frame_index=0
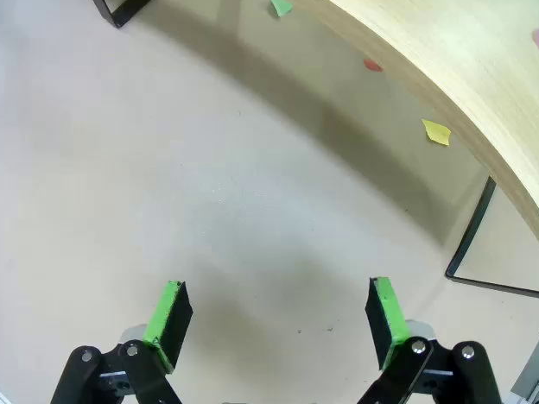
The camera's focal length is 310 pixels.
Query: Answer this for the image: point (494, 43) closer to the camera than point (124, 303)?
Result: yes
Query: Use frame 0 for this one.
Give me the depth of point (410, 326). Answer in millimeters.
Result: 98 millimeters
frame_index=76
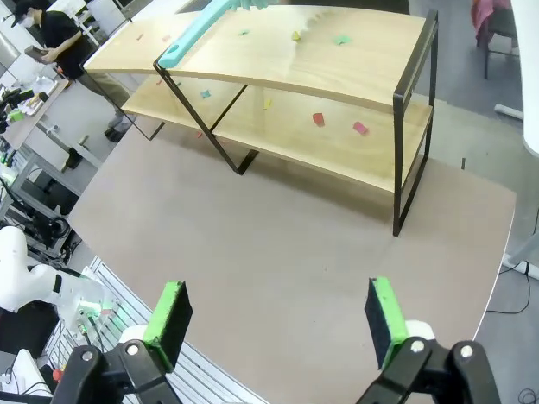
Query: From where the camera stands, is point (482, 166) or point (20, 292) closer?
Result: point (20, 292)
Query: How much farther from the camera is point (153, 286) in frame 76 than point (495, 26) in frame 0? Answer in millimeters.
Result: 599 millimeters
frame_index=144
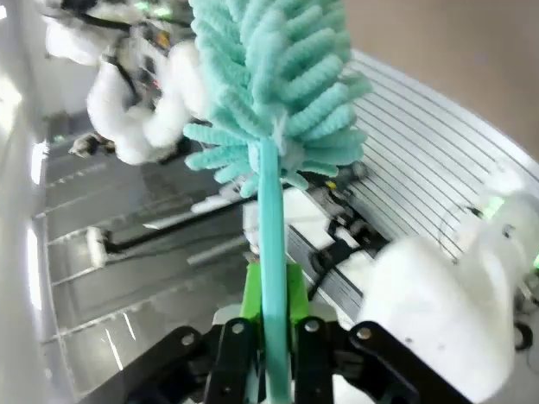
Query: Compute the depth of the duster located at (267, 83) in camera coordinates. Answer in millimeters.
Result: 133 millimeters
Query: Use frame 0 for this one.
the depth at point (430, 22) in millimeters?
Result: 93 millimeters
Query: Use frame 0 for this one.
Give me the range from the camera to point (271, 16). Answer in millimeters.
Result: 255 millimeters
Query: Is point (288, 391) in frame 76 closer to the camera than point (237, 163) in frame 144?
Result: no
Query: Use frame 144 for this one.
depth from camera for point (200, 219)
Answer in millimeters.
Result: 577 millimeters
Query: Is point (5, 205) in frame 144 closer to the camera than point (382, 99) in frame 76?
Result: no
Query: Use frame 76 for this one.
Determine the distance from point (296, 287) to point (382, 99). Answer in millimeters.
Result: 400 millimeters
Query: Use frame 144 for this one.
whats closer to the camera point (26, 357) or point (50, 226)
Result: point (26, 357)
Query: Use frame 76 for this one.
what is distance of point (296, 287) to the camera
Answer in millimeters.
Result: 585 millimeters
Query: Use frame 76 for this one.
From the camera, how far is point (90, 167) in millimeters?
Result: 2512 millimeters
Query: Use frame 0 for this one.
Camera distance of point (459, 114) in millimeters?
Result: 98 millimeters
